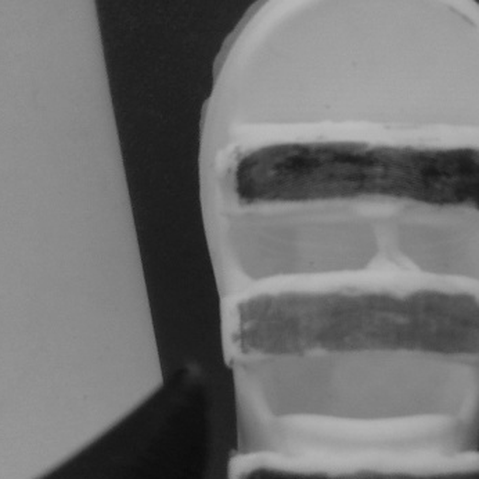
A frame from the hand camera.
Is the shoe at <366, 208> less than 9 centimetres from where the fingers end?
Yes
